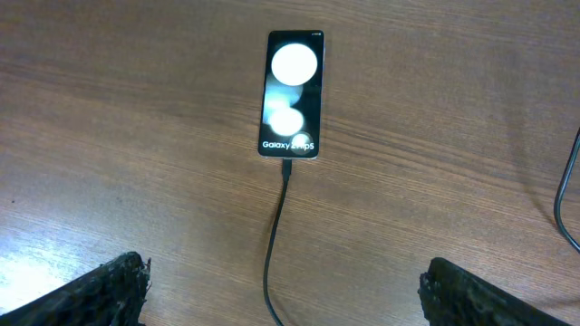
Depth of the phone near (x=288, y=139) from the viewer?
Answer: Approximately 0.343m.
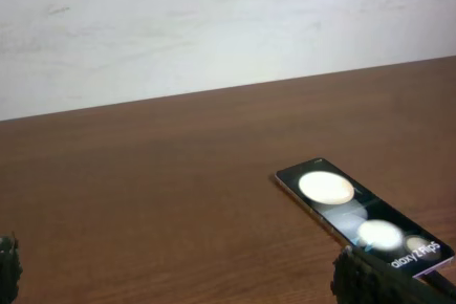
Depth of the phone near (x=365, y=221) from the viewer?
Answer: Approximately 0.322m.
